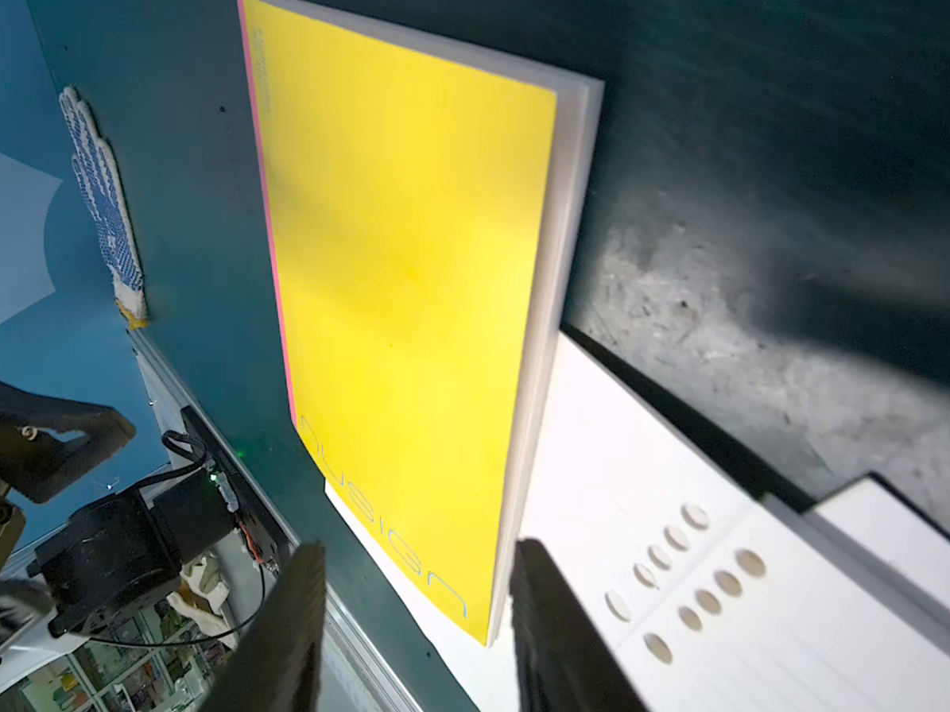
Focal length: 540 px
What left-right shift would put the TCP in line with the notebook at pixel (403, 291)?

Left by 0.1 centimetres.

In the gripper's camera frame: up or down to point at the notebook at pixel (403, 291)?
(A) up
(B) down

(A)

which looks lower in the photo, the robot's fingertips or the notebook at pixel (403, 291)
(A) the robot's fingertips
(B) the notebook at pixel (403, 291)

(A)

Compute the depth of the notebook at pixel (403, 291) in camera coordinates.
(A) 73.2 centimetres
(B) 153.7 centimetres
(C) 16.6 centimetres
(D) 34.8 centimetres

(C)

